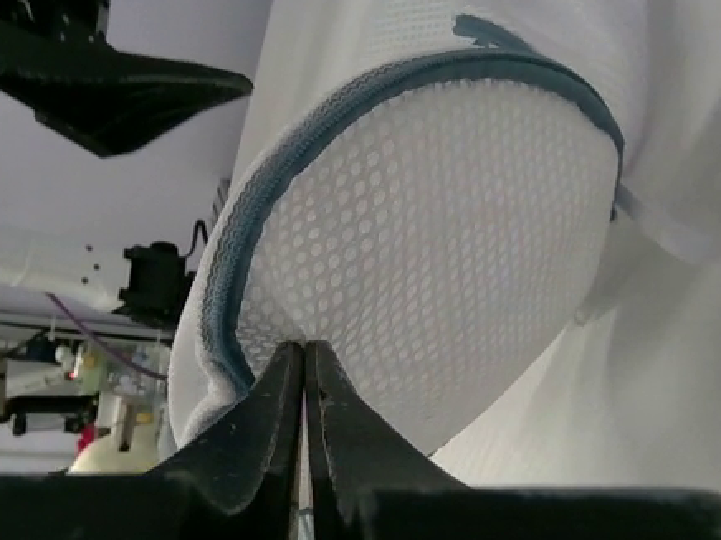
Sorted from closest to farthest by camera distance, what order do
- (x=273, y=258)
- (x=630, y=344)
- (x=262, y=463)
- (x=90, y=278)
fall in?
(x=262, y=463), (x=273, y=258), (x=630, y=344), (x=90, y=278)

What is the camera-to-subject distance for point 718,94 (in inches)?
8.59

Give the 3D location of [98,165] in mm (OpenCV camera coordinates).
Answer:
(-396, -157, 953)

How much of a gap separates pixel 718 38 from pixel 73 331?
1.075 metres

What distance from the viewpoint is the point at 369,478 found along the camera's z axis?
0.254ft

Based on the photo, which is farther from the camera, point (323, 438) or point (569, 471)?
point (569, 471)

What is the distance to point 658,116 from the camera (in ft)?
0.786

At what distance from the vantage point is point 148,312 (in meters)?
0.710

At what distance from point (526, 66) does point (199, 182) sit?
35.82 inches

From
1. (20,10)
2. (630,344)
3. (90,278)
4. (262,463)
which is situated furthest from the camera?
(90,278)

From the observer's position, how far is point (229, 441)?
0.292 ft

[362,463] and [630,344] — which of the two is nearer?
[362,463]

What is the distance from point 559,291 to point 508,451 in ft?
0.375

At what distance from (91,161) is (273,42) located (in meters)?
0.345

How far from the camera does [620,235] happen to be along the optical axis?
9.79 inches

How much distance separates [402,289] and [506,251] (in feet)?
0.118

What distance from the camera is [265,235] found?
5.35 inches

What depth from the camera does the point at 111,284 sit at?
0.678 m

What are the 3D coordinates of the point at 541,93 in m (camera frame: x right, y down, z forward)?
(0.046, -0.045, 0.169)

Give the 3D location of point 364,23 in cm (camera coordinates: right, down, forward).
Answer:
(0.3, -20.0, 52.7)

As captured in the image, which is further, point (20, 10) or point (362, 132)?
point (20, 10)

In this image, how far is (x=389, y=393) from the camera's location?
0.568ft

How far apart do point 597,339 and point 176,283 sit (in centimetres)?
56.9
